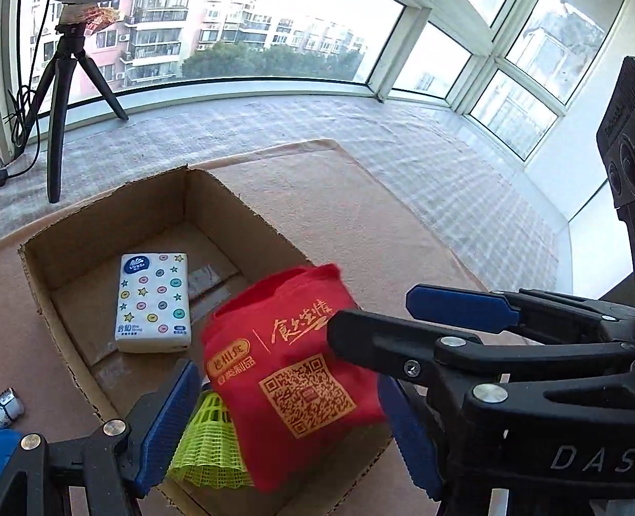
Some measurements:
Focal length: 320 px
How far from the camera would you say the tripod at pixel <60, 101> is? Roughly is fine.
About 211 mm from the camera.
what is distance between the yellow-green shuttlecock at pixel <211, 448> and the spot at pixel <149, 150>
Roughly is fine.
Around 357 mm.
Between the spot at pixel <473, 237> and the spot at pixel <503, 92>, what's the distance? Roughly is fine.
I get 1148 mm.
